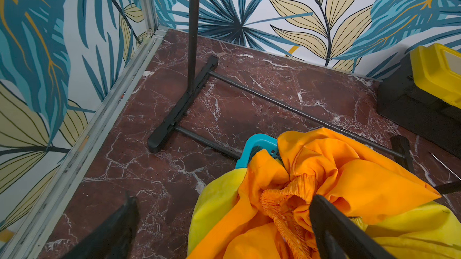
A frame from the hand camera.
In which lateral direction, left or right, does the orange cloth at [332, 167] sit relative to the gripper?

right

How far must the jaws travel forward to reach the level of the orange cloth? In centimeters, please.

12

